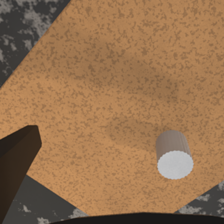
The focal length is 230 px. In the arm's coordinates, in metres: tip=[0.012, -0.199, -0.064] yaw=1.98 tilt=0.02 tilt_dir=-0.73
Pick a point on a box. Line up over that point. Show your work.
Box: at (146, 92)
Spot straight below the gripper: (142, 111)
Error right in the picture ≈ 0.002 m
Error up in the picture ≈ 0.012 m
Picture right, in the arm's axes = (cos(yaw), sin(yaw)) = (cos(1.98), sin(1.98)) = (-0.398, 0.917)
Picture up, in the arm's axes = (-sin(yaw), cos(yaw)) = (-0.917, -0.398)
Move = error right × picture right + error up × picture up = 0.002 × (-0.398, 0.917) + 0.012 × (-0.917, -0.398) = (-0.012, -0.003) m
Goal = tip + move = (0.012, -0.199) + (-0.012, -0.003) = (0.000, -0.202) m
Distance to move = √((-0.012)² + (-0.003)²) = 0.012 m
Lined up before moving (within 0.02 m)? 0.012 < 0.02, so yes
